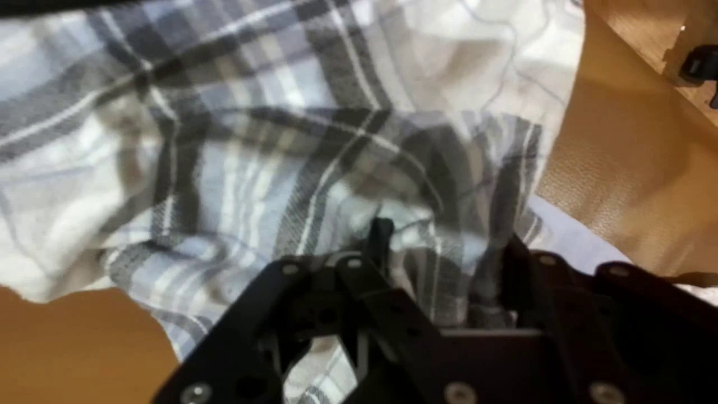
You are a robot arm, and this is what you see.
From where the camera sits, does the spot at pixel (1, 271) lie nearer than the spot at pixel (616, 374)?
no

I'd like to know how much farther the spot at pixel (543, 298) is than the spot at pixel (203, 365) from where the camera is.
0.024 m farther.

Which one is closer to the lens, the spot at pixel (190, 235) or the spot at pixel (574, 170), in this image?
The spot at pixel (190, 235) is closer to the camera.

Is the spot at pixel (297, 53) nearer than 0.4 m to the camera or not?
yes

